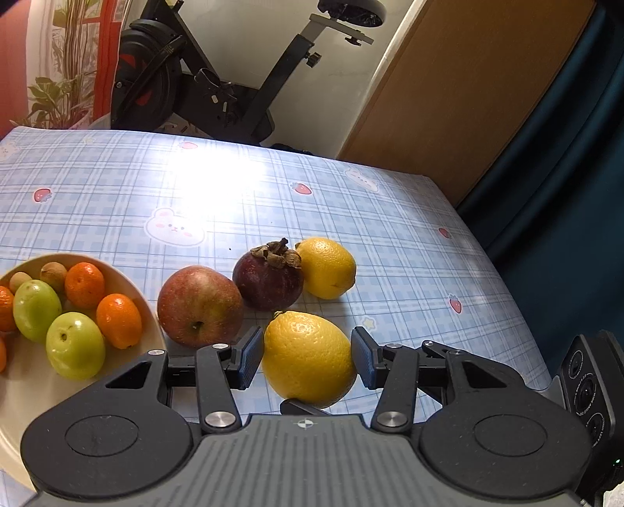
Along the optical axis, point (266, 17) is offset behind point (525, 348) by 47.4 cm.
Measured from the camera, the farther of point (396, 326) and point (284, 164) is point (284, 164).
For point (395, 61) versus point (132, 217), closer to the camera is point (132, 217).
From the lens, point (344, 146) is about 61.5 cm away.
